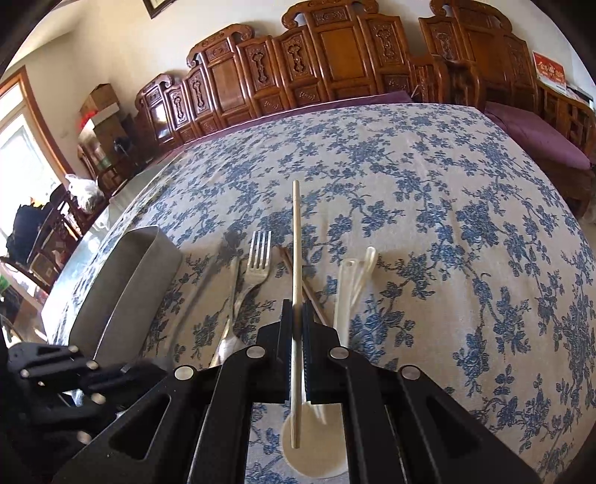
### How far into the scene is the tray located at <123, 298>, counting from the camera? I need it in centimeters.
19.0 cm

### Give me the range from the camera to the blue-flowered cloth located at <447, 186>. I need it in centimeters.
22.7 cm

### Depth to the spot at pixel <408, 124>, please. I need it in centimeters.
36.2 cm

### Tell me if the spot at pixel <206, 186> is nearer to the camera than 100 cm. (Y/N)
Y

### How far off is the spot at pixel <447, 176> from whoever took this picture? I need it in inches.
9.4 in

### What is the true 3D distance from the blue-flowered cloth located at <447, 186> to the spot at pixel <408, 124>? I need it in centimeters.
22.0 cm

